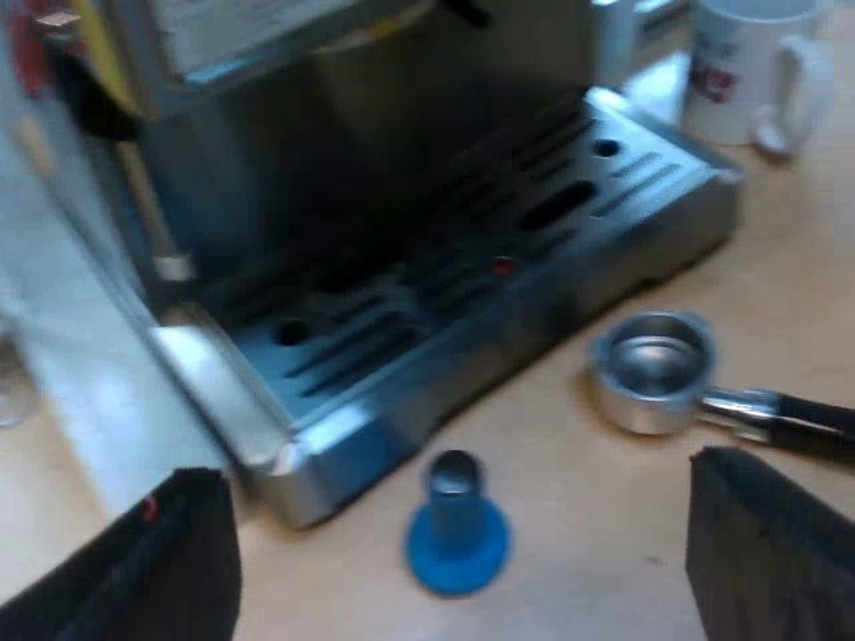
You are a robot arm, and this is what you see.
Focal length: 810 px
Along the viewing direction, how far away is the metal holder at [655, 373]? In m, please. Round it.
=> 0.43 metres.
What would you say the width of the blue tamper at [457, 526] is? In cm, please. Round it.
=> 5 centimetres.
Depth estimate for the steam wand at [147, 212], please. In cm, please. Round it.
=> 39 centimetres.
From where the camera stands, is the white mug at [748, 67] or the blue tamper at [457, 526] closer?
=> The blue tamper.
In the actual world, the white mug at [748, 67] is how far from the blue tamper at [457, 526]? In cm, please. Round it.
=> 37 centimetres.
